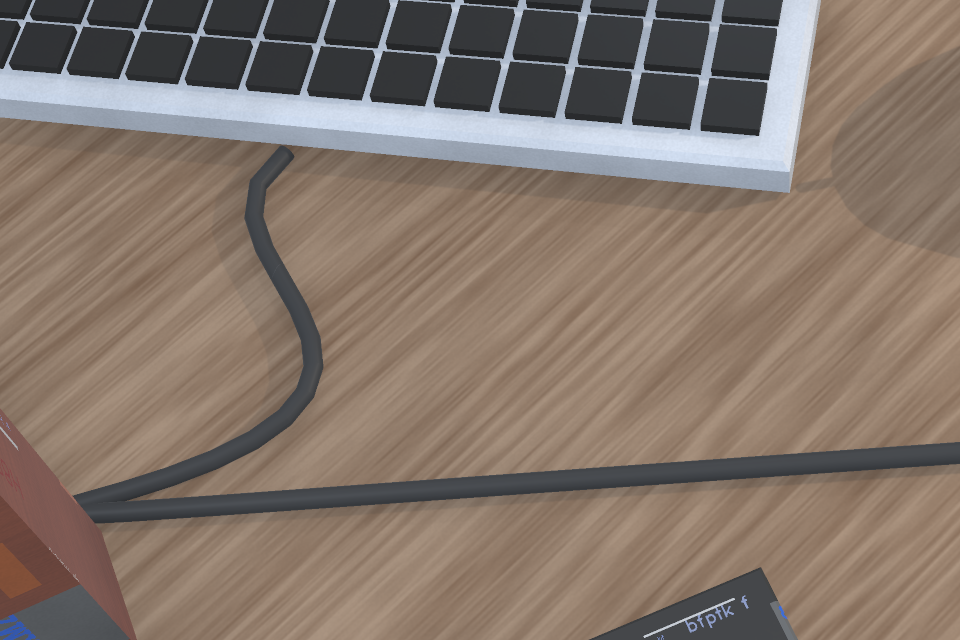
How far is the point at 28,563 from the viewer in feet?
1.326

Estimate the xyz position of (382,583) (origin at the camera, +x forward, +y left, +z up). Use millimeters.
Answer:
(459, 25, -67)

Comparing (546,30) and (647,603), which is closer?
(647,603)

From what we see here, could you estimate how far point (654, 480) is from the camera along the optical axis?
0.458 meters

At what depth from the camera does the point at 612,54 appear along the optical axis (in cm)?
51.1

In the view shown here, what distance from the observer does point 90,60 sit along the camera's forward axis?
540 mm

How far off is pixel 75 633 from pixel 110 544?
0.137 feet

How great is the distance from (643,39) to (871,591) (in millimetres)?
172

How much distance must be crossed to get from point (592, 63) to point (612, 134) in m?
0.025

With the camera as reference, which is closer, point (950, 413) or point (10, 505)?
point (10, 505)

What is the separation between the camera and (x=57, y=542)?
0.415m

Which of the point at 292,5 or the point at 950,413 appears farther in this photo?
the point at 292,5

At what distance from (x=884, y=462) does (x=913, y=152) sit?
3.84 inches

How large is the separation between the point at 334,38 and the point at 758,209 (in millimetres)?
134

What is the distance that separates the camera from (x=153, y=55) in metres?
0.537

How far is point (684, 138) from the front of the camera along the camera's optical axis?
0.497 m

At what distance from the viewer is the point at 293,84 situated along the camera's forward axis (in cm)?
52.3

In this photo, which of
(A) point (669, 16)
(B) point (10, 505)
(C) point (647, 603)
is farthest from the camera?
(A) point (669, 16)

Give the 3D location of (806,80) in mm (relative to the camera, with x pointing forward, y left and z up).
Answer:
(509, -92, 67)

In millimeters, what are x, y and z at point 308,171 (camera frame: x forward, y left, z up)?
(528, 50, 43)

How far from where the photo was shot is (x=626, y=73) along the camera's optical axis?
1.663 feet

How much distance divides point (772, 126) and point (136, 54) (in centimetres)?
18.9

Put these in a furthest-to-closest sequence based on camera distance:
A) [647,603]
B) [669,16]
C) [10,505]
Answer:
[669,16], [647,603], [10,505]
